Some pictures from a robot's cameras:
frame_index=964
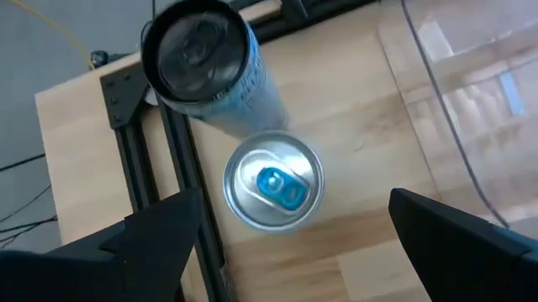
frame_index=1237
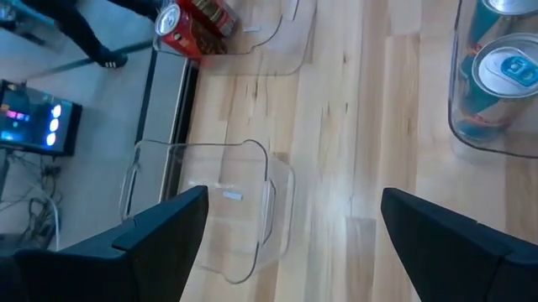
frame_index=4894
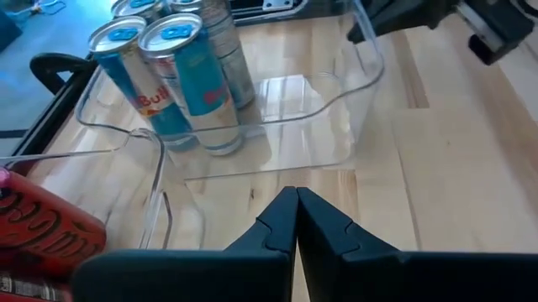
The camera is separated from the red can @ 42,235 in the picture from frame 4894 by 0.199 metres.
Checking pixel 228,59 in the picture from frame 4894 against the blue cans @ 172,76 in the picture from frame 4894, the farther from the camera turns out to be pixel 228,59 in the picture from frame 4894.
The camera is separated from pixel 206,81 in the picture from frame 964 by 0.124 metres.
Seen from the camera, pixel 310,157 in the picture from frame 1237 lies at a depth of 0.410 metres.
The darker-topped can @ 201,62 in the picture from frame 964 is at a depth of 0.125 metres.
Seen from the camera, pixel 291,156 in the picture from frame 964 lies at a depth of 0.139 metres.
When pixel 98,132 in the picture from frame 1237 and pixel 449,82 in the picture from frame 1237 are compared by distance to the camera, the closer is pixel 449,82 in the picture from frame 1237.
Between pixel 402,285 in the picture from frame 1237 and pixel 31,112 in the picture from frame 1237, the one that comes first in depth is pixel 402,285 in the picture from frame 1237.
